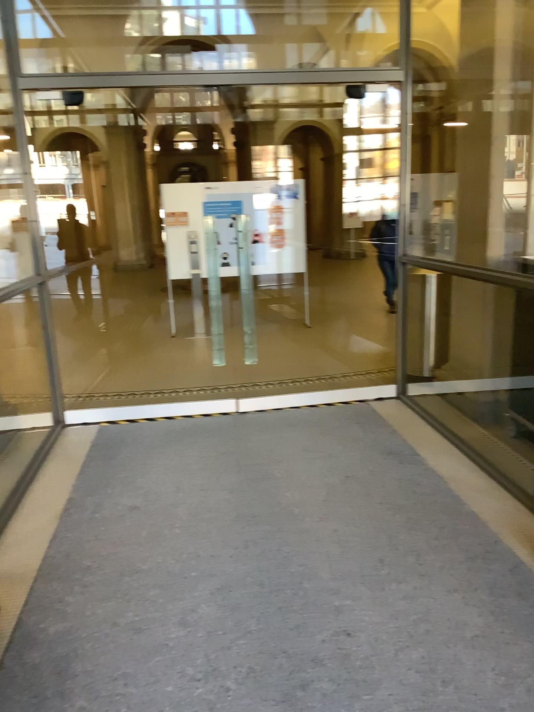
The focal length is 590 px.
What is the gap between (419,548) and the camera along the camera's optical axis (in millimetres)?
2684

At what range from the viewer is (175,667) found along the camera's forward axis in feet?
6.71

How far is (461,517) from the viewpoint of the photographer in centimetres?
292

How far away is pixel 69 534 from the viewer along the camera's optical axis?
2.92 metres

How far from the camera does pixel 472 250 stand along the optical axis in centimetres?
414

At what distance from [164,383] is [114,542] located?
7.16 ft

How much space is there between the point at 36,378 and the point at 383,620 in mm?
3738

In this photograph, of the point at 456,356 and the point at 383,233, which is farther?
the point at 383,233

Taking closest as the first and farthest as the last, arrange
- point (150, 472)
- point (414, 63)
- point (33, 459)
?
point (150, 472) < point (33, 459) < point (414, 63)

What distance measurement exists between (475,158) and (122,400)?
3150 mm

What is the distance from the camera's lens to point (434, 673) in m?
1.96

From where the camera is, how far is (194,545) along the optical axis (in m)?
2.79

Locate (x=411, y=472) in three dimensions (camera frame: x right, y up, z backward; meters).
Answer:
(0.85, -0.73, -3.44)

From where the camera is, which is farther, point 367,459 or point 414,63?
point 414,63

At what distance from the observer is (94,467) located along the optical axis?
368 centimetres

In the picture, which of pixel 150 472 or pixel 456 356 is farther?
pixel 456 356

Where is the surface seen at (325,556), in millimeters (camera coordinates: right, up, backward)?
(268, -937, -2660)

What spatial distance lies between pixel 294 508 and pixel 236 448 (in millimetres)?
919

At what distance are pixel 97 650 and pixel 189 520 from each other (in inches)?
36.7

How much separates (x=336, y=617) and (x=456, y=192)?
3.07 m

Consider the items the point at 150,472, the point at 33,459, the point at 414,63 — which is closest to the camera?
the point at 150,472

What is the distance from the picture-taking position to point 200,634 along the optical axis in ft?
7.19

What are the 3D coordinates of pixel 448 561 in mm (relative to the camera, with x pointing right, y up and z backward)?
(790, -928, -2564)
